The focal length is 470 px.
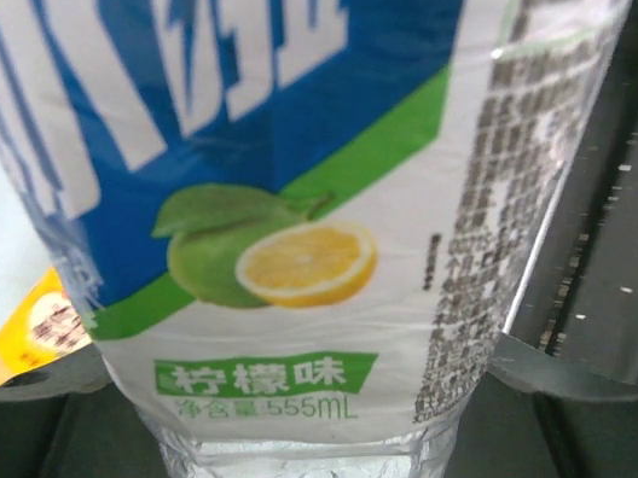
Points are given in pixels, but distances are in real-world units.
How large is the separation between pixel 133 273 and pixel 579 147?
0.384 meters

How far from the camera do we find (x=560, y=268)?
353 mm

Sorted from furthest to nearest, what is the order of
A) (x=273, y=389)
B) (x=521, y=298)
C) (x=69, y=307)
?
(x=521, y=298) → (x=69, y=307) → (x=273, y=389)

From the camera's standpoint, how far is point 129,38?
43 millimetres

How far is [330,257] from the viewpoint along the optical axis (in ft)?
0.182

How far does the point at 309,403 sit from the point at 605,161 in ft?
1.215

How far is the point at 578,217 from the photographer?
0.355 metres

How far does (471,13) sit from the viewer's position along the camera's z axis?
0.142 ft

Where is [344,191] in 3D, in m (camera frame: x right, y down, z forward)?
(0.003, -0.005, 0.051)

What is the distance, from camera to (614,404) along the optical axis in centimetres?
4.6

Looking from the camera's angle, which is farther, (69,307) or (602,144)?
(602,144)

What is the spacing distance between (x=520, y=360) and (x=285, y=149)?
6.1 centimetres

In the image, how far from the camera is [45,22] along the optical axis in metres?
0.042

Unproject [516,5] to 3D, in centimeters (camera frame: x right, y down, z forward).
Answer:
(1.8, -2.2, 4.3)

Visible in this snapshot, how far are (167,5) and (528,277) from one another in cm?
36.3

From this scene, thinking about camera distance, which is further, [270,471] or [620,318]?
[620,318]

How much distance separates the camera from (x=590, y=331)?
0.346 metres

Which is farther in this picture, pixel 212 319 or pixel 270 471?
pixel 270 471

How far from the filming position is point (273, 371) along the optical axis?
6.6 centimetres

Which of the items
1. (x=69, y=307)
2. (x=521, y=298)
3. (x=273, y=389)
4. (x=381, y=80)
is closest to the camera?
(x=381, y=80)

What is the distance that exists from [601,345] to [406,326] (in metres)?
0.348

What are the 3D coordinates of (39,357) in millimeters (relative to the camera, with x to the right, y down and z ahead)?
(-210, 89, 351)
